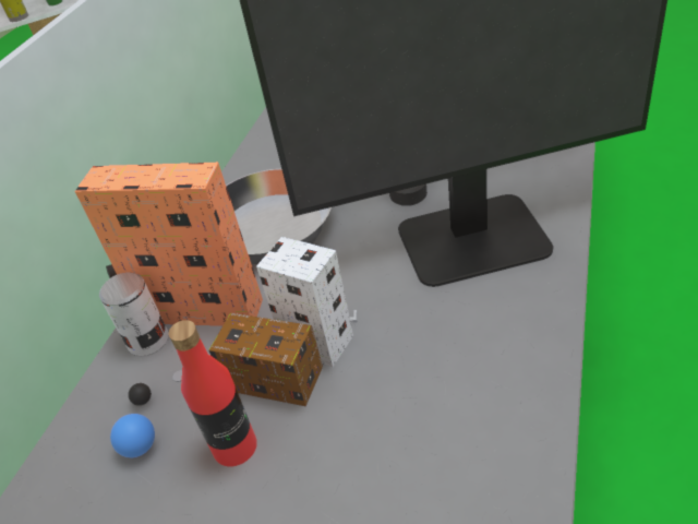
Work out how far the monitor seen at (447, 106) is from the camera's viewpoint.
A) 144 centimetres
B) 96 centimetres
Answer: B
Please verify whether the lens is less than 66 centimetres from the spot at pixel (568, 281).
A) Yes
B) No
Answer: B
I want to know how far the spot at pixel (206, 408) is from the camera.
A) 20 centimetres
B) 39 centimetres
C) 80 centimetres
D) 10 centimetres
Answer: C
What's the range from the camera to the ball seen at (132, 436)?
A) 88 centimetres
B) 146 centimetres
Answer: A
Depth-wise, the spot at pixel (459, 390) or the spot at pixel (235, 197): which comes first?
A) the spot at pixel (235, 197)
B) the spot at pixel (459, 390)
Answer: B
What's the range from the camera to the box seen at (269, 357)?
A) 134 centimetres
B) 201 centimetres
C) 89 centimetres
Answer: C
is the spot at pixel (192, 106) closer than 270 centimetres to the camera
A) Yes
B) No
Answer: A
